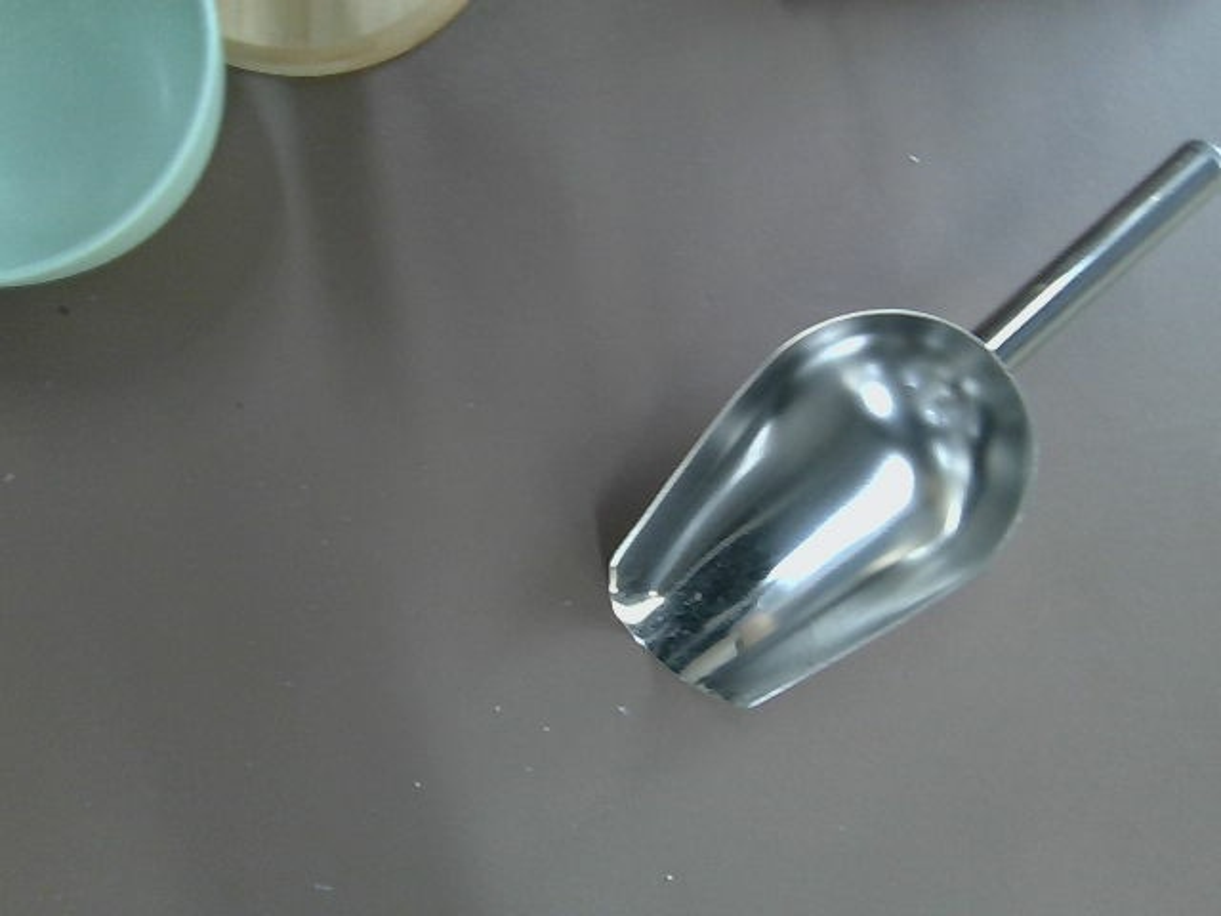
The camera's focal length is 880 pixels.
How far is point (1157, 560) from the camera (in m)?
0.331
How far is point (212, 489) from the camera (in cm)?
29.8
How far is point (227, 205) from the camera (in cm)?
29.8
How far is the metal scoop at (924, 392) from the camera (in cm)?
28.0
